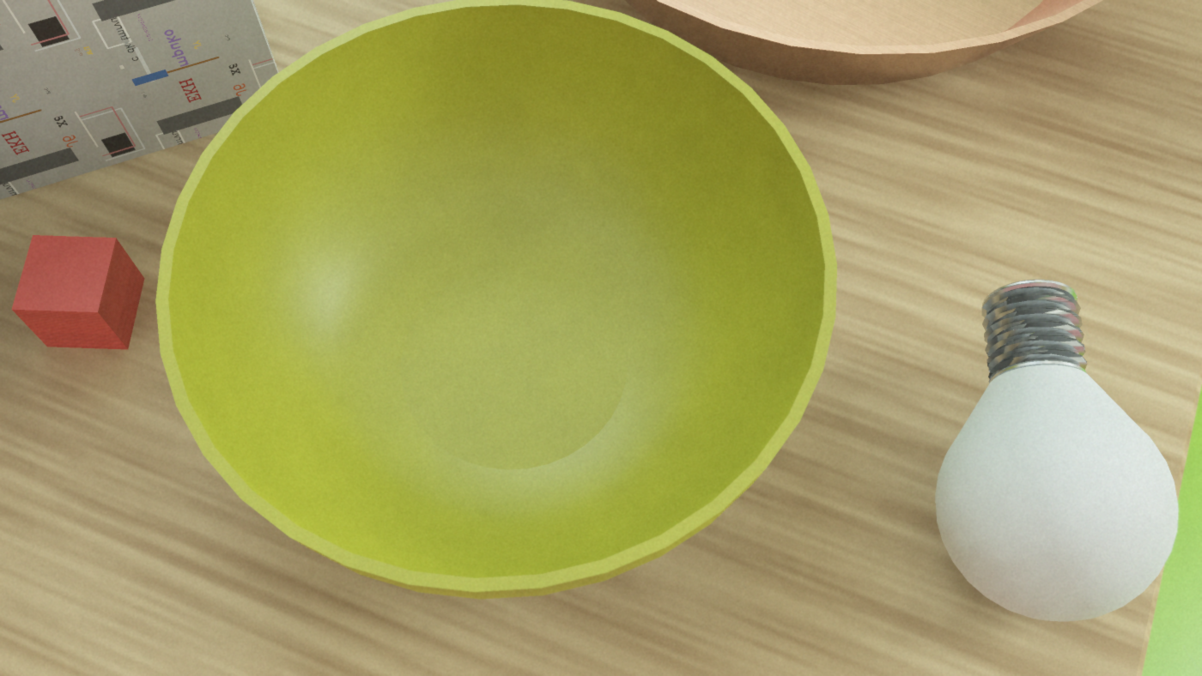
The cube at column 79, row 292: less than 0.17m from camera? Nope.
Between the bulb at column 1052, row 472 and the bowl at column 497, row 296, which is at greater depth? The bowl.
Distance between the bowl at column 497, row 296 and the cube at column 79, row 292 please 0.118m.
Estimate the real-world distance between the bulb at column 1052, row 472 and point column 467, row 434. 0.156m.
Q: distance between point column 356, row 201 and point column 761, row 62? 0.137m.
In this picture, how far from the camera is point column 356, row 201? 0.352m.
